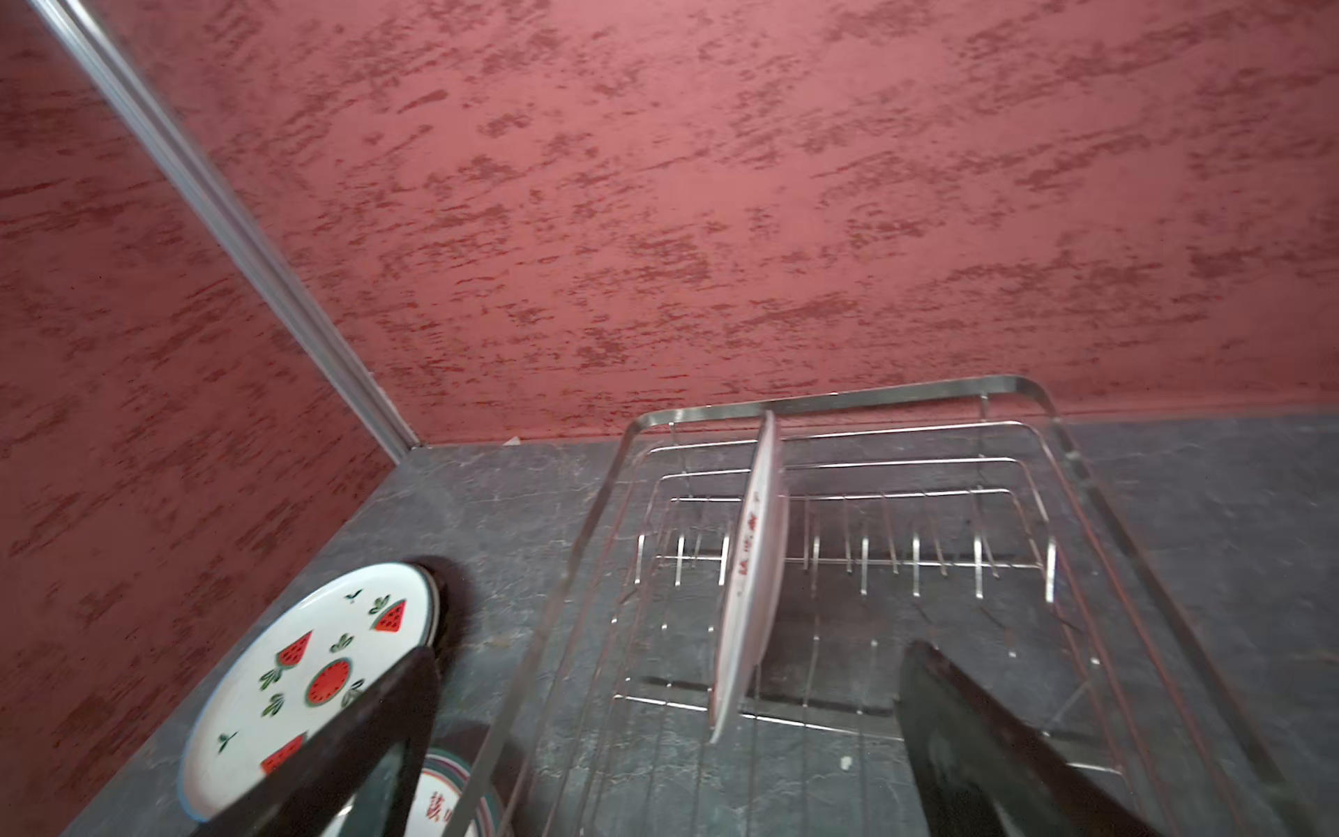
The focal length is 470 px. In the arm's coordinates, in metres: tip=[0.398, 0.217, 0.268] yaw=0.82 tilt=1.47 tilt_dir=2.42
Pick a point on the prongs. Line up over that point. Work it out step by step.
Prongs: pixel (864, 557)
Spot straight below the gripper: below the picture
Offset right in the picture ≈ 0.088 m
Offset up in the picture ≈ 0.197 m
Picture right, in the arm's axes = (cos(yaw), sin(yaw)) = (cos(0.82), sin(0.82)) = (0.682, 0.731)
Picture up, in the arm's axes = (-sin(yaw), cos(yaw)) = (-0.731, 0.682)
Move = offset right · picture right + offset up · picture up = 0.088 · (0.682, 0.731) + 0.197 · (-0.731, 0.682) = (-0.084, 0.199) m
New position = tip + move = (0.398, 0.217) + (-0.084, 0.199) = (0.314, 0.416) m
Length of the move = √((-0.084)² + 0.199²) = 0.216 m
Lined up already (within 0.02 m)? 0.216 ≥ 0.02, so no
